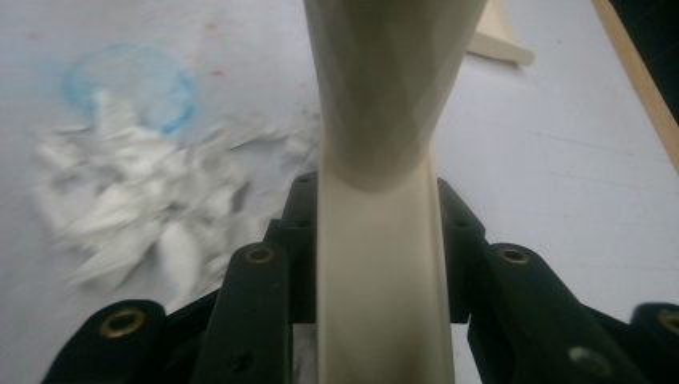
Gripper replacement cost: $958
Estimate the camera's range to point 625,47.

35.6 centimetres

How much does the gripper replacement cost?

$958

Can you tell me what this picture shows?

A black robotic gripper holds a cream-coloured object above a pale surface, with a loose pile of white scraps lying to the left.

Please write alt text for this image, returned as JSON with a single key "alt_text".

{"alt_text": "Close view of a black gripper around a smooth cream object, with white scraps and a blue ring mark on a pale surface"}

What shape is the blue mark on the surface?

Roughly a round ring

Depth estimate for the point @ 377,264, please.

7.7 centimetres

As seen in the photo, which lies farther from the camera: point 293,239 or point 486,200?

point 486,200

